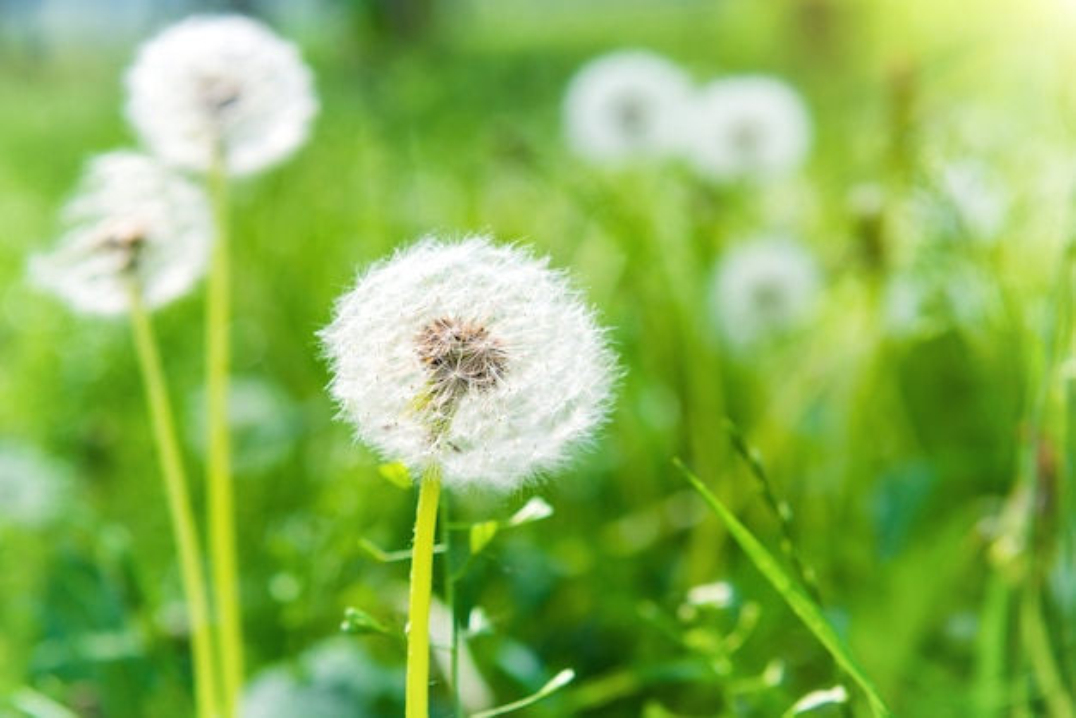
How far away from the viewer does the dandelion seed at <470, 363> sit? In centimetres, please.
I'd estimate 33.5 cm.

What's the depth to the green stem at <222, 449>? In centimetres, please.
It's about 44.9 cm away.

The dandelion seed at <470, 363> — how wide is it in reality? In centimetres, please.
4.5 cm

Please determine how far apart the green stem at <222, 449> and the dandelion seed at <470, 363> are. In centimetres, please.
Roughly 12.8 cm in a straight line.

